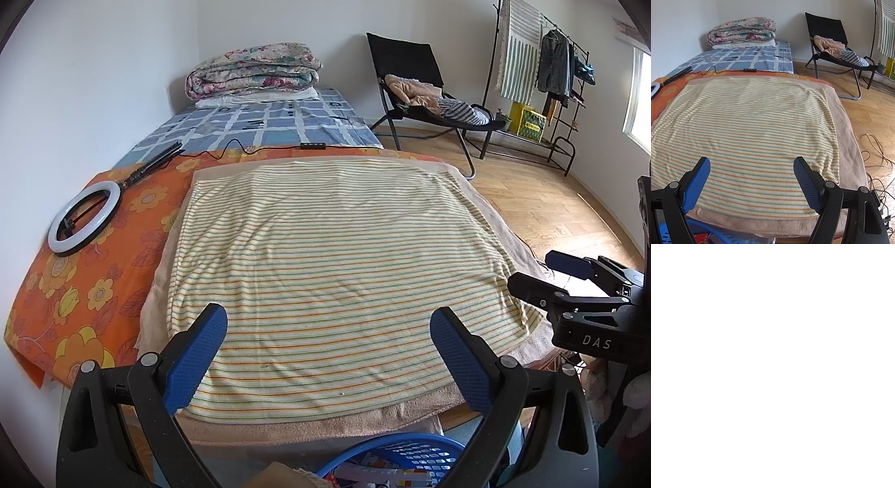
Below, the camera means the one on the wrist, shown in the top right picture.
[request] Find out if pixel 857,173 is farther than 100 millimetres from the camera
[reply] Yes
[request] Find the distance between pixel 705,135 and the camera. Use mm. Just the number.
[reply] 299
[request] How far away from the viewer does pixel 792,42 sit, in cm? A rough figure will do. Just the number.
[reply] 152
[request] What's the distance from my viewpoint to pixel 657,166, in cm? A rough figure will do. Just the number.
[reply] 21
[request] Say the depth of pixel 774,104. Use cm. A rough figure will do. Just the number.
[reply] 40
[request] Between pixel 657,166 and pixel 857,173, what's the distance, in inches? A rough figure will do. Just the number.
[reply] 19
